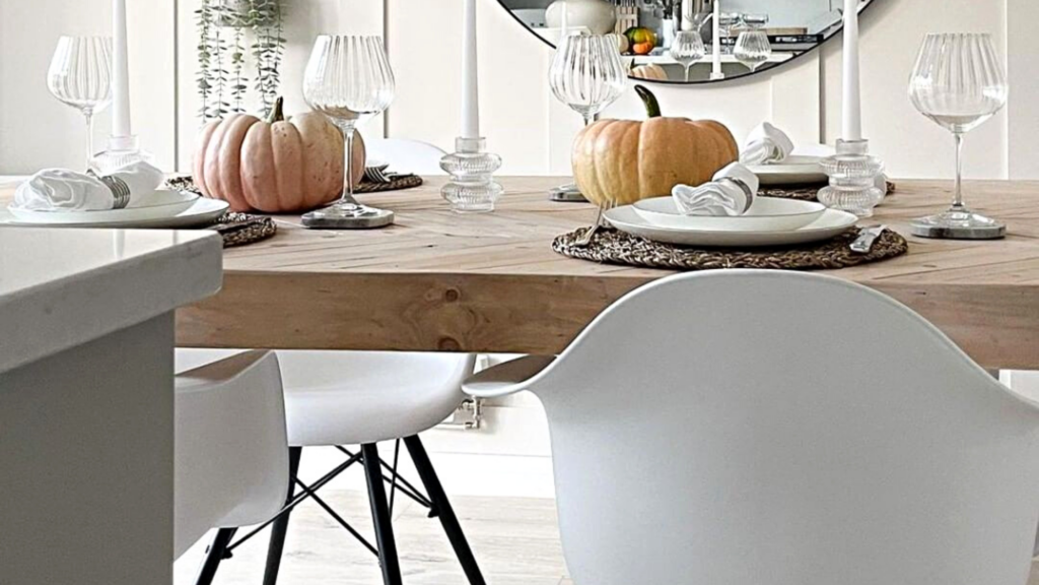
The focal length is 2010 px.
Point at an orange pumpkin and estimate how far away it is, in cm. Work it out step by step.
Pixel: (274, 163)
Opposite edges: (196, 163), (363, 163)
Size in pixels = 363 - 196 = 167 px
Real size ≈ 21.3 cm
Distance = focal length · real size / size in pixels = 2010 · 21.3 / 167 = 256.4 cm
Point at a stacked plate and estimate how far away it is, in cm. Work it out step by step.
Pixel: (732, 228)
Opposite edges: (607, 219), (854, 223)
Size in pixels = √((854 - 607)² + (223 - 219)²) = 247 px
Real size ≈ 26.7 cm
Distance = focal length · real size / size in pixels = 2010 · 26.7 / 247 = 217.3 cm
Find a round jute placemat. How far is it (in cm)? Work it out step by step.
Pixel: (723, 256)
Opposite edges: (552, 247), (904, 253)
Size in pixels = √((904 - 552)² + (253 - 247)²) = 352 px
Real size ≈ 37.1 cm
Distance = focal length · real size / size in pixels = 2010 · 37.1 / 352 = 211.8 cm
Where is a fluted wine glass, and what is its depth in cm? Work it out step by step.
Pixel: (959, 111)
Opposite edges: (959, 34), (959, 238)
Size in pixels = 238 - 34 = 204 px
Real size ≈ 22.8 cm
Distance = focal length · real size / size in pixels = 2010 · 22.8 / 204 = 224.6 cm
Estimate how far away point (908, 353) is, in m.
1.85
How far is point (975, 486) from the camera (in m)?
1.91
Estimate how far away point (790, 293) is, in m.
1.83
